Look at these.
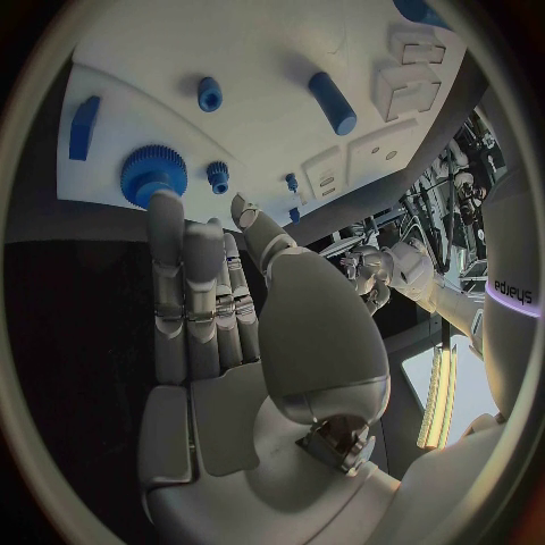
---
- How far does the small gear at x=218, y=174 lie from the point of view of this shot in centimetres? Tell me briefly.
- Close to 12.9 centimeters.
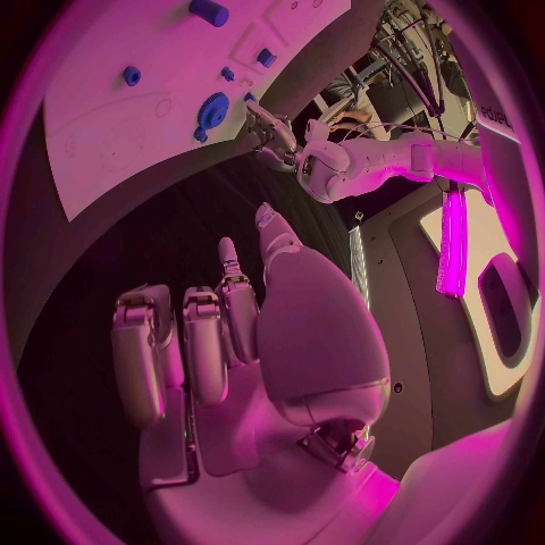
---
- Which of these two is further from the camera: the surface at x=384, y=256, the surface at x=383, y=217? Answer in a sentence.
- I think the surface at x=383, y=217.
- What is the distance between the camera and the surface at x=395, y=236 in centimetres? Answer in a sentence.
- The depth is 174.1 centimeters.
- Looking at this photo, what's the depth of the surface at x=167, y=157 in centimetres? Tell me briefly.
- Depth: 21.0 centimeters.
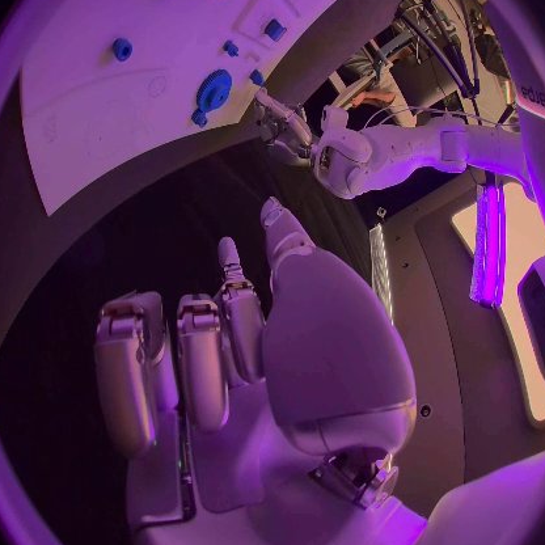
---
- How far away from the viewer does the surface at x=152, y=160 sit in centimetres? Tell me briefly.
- 24.3 centimeters or so.
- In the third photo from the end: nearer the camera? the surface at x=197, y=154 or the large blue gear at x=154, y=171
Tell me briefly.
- the large blue gear at x=154, y=171
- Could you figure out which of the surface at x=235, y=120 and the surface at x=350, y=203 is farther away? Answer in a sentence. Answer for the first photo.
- The surface at x=350, y=203 lies farther out.
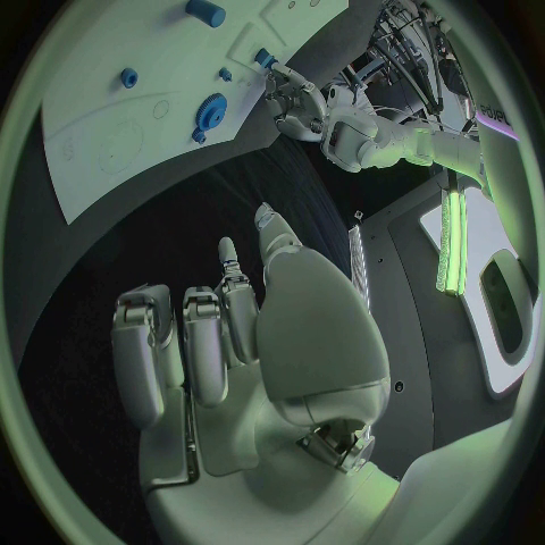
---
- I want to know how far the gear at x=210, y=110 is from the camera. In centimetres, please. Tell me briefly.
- About 18.9 centimeters.
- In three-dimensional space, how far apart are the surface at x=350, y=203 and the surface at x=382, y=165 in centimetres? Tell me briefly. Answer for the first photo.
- Approximately 16.0 centimeters.
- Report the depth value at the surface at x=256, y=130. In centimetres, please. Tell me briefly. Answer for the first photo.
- 10.7 centimeters from the camera.
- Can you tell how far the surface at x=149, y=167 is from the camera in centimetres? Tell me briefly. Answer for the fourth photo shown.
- Depth: 18.8 centimeters.
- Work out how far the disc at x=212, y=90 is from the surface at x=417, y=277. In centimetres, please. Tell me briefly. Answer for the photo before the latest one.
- Roughly 210.8 centimeters in a straight line.
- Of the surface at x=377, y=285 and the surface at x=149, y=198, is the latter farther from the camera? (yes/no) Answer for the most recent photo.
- No.
